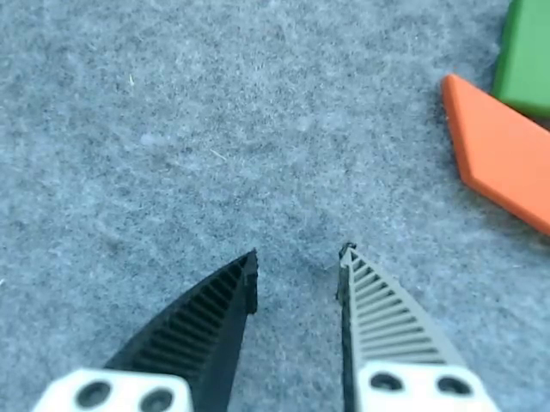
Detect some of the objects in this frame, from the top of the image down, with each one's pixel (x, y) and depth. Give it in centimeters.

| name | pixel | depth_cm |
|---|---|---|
| green block | [522, 81] | 11.7 |
| orange block | [502, 154] | 11.7 |

